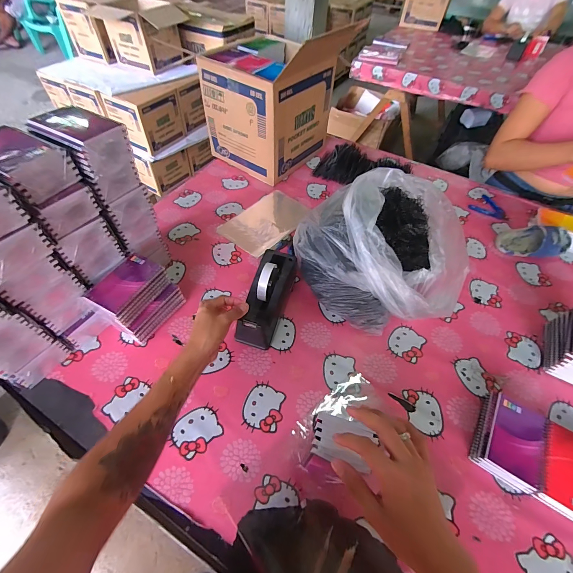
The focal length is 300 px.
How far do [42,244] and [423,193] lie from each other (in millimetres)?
774

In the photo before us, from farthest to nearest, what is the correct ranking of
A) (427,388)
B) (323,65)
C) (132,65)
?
(132,65) > (323,65) > (427,388)

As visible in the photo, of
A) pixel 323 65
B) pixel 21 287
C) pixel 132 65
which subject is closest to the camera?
pixel 21 287

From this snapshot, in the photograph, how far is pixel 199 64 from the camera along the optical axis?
877mm

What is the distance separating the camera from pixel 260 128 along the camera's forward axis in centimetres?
87.2

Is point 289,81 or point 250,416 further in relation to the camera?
point 289,81

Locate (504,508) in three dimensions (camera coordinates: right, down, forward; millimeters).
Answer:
(362, 368, 496)

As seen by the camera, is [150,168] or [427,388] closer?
[427,388]

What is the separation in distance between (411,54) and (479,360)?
2303mm

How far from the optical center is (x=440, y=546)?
0.28m

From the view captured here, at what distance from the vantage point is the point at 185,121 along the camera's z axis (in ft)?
7.05

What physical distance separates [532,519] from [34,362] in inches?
35.89

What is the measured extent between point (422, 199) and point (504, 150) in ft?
1.63

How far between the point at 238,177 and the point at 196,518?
928 mm

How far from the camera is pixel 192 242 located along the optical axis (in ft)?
2.72

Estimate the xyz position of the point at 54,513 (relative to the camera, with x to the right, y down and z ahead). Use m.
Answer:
(-0.236, 0.231, 0.305)

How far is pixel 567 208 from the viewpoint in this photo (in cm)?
103.4

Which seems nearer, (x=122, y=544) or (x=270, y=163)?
(x=270, y=163)

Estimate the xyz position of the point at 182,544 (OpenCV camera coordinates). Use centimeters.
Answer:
(-16.2, 40.3, 46.8)

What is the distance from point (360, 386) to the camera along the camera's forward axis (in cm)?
60.3

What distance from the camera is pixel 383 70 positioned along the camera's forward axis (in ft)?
5.94

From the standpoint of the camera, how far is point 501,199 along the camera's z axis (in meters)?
1.01

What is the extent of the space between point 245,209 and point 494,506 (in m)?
0.89
